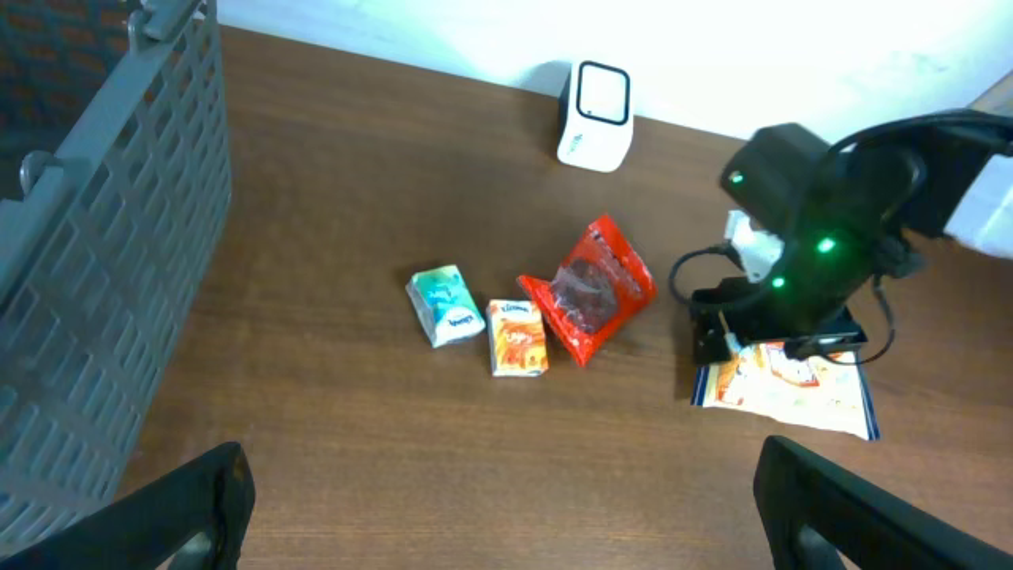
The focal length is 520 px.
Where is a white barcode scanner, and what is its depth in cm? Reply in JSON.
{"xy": [595, 97], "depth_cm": 65.7}
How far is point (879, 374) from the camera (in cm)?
64.4
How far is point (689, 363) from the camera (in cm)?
57.5
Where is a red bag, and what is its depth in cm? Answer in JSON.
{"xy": [599, 292], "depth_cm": 55.4}
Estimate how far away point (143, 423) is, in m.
0.402
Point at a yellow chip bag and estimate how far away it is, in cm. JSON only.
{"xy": [515, 315], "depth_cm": 51.1}
